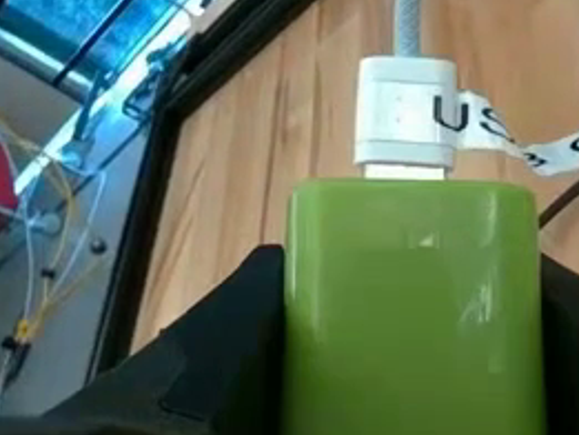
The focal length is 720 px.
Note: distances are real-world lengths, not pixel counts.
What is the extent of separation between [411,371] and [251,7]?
575 millimetres

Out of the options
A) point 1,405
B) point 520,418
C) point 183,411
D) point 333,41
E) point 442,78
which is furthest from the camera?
point 1,405

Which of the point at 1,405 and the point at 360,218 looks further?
the point at 1,405

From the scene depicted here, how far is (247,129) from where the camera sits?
56.1 cm

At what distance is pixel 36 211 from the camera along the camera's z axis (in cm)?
394.7

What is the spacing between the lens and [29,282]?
3616 mm

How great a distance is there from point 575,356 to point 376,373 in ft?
0.08

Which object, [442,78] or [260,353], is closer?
[260,353]

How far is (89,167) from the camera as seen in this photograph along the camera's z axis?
12.636ft

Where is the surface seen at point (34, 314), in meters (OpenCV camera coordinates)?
(-1.180, 0.442, 3.460)

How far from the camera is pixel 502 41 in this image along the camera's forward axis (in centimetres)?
35.8

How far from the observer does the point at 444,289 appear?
9.0 cm

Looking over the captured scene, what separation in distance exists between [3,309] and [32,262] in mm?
262

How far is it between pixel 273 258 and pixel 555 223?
20.7cm

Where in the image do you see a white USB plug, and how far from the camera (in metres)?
(404, 116), 0.106 metres

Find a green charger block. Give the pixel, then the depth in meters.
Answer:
(411, 334), 0.089 meters

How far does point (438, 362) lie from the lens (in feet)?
0.29

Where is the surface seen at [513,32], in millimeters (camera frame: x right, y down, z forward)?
(115, -95, 355)

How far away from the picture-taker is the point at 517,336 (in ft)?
0.29
